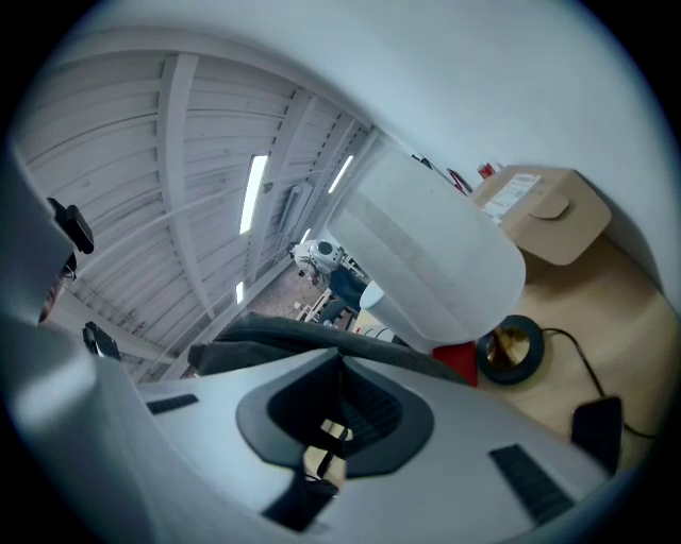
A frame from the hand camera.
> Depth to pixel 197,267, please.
200.0 centimetres.
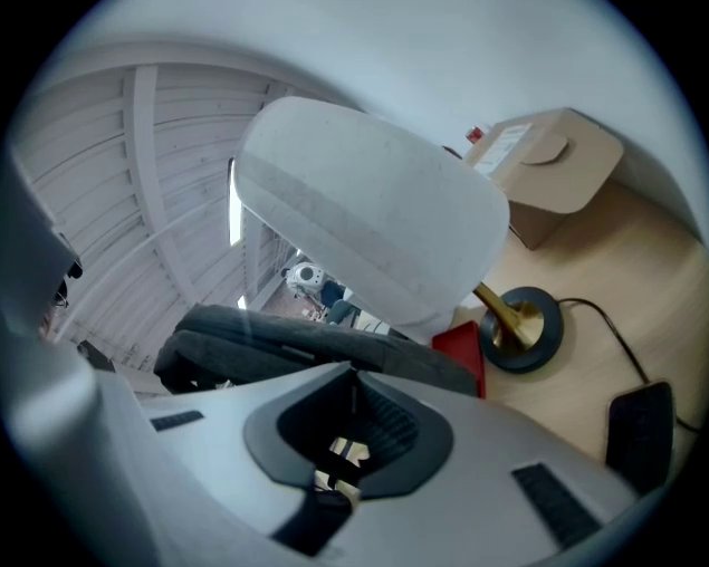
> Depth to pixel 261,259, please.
371.1 centimetres.
